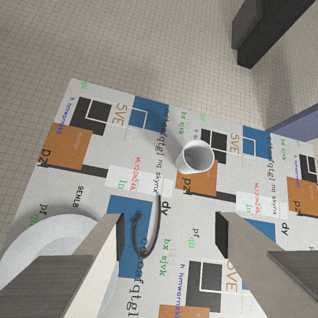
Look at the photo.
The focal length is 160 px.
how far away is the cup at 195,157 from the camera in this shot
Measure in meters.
0.433 meters
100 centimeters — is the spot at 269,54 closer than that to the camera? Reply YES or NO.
NO
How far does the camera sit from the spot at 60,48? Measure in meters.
1.211 meters
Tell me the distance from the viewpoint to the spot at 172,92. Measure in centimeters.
131.6 centimeters
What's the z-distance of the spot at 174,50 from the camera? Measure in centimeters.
144.1 centimeters
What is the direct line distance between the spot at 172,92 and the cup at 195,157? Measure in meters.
1.036 meters
